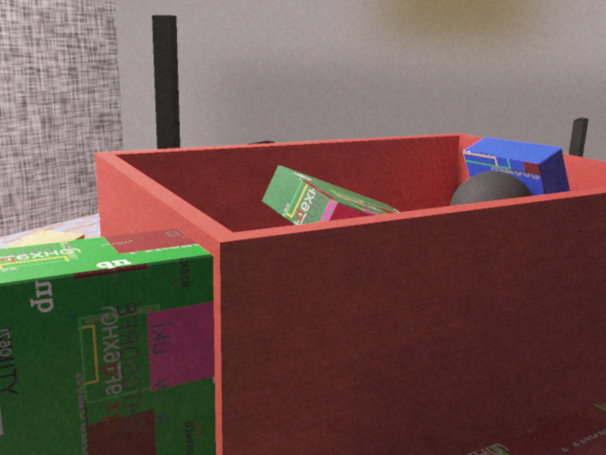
lens-to-spot at pixel <403, 423> distance: 0.395 metres
larger camera distance the spot at pixel <423, 203> or the spot at pixel <283, 429>: The spot at pixel <423, 203>
the spot at pixel <42, 215> depth estimate: 0.915 metres
camera range to the spot at pixel <337, 283>: 0.343 metres
the spot at pixel <147, 291> depth (from camera): 0.230 metres
sensor-to-spot at pixel <96, 401> distance: 0.231 metres
